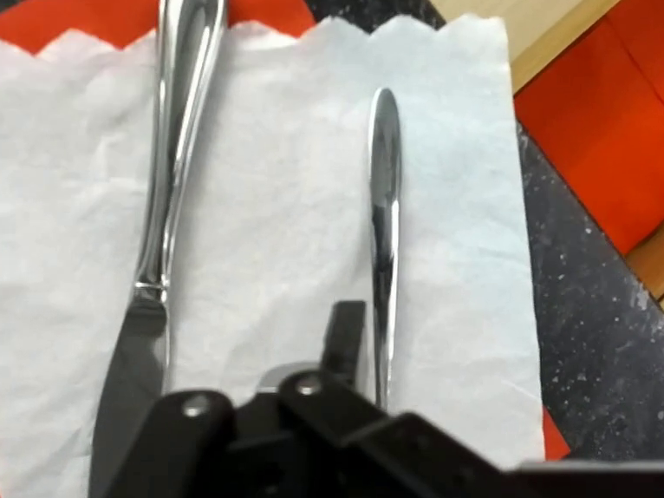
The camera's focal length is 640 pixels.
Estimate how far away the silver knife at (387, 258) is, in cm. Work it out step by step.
Physical size ≈ 11.0 cm
Edges: (384, 88), (390, 379)
Size in the image = sqrt((390 - 384)^2 + (379 - 88)^2) = 291 px
Distance from the camera = focal length * physical size / size in the image = 640 * 11.0 / 291 = 24.2 cm
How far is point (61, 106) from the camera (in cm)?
21.0
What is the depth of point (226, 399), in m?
0.109
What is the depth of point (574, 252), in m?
0.259
